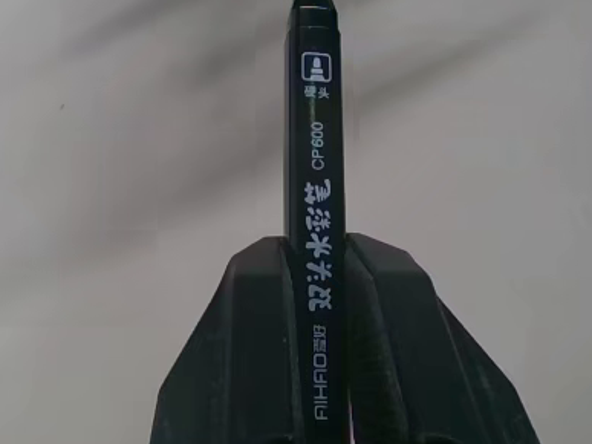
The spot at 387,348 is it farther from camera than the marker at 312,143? no
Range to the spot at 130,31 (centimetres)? 24.6 centimetres
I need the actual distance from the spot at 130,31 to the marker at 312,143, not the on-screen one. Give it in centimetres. 17.8 centimetres
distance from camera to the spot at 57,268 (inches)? 8.3 inches
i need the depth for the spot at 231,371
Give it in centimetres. 6.6 centimetres
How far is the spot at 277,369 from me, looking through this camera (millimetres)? 66 millimetres
